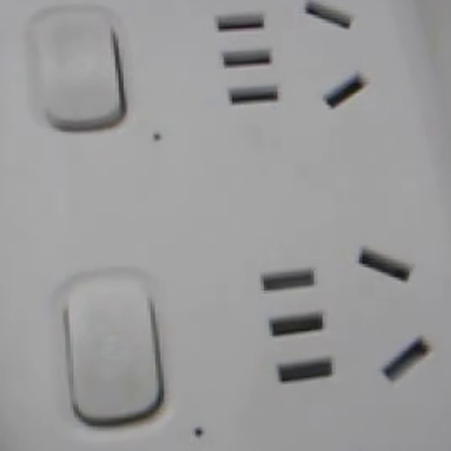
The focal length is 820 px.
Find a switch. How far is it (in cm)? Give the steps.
Position in the image: (76, 45)
Edge pixels: (36, 73), (119, 64)
Apparent size = √((119 − 36)² + (73 − 64)²) = 83 px
True size ≈ 1.1 cm
Depth = focal length × true size ÷ apparent size = 820 × 1.1 ÷ 83 = 10.9 cm
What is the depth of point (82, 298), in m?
0.104
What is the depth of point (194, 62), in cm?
11.7
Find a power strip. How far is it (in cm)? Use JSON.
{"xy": [253, 391], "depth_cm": 10.3}
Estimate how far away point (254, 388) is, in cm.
10.3
